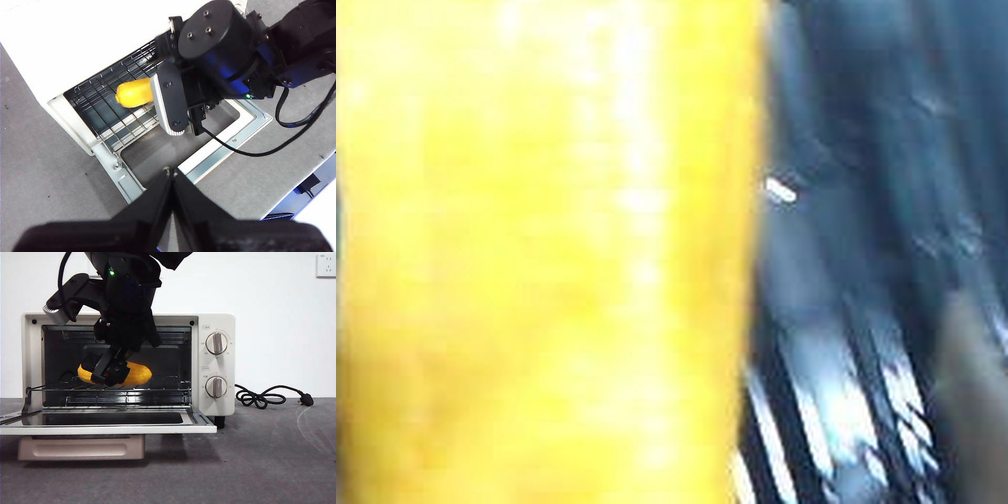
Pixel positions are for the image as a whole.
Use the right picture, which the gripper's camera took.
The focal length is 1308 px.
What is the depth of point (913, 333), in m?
0.29
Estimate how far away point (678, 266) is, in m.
0.11
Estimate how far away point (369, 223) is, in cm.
11.3
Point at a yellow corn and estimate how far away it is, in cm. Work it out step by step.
Location: (550, 240)
Edges: (337, 263), (753, 263)
Size in pixels = 753 - 337 = 416 px
True size ≈ 3.7 cm
Depth = focal length * true size / size in pixels = 1308 * 3.7 / 416 = 11.6 cm
